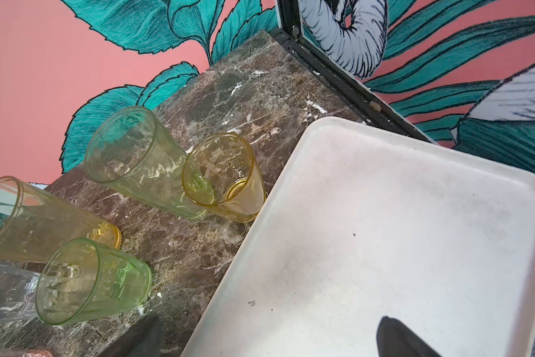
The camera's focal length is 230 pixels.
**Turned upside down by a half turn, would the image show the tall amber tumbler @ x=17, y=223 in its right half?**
yes

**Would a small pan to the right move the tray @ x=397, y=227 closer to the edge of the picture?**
no

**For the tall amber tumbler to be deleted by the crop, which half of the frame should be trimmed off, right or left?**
left

